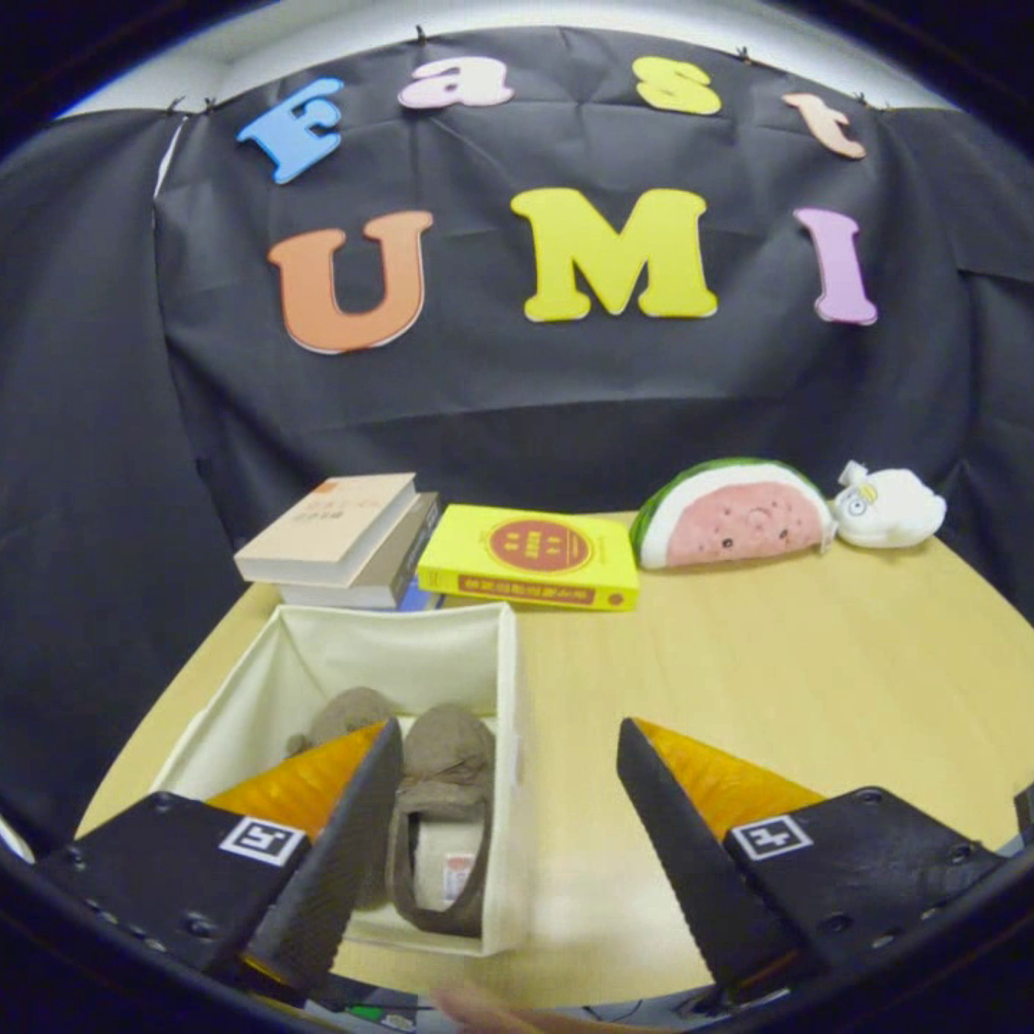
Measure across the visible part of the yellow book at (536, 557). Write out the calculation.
True size ≈ 26.5 cm
Edge pixels: (426, 546), (635, 568)
Size in the image = sqrt((635 - 426)^2 + (568 - 546)^2) = 210 px
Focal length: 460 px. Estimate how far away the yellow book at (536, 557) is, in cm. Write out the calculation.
Depth = focal length * true size / size in the image = 460 * 26.5 / 210 = 58.0 cm
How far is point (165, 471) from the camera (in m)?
0.771
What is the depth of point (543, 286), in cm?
73.4
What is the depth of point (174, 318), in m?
0.708
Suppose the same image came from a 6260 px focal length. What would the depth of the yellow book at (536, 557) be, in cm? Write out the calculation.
Depth = focal length * true size / size in the image = 6260 * 26.5 / 210 = 790.0 cm
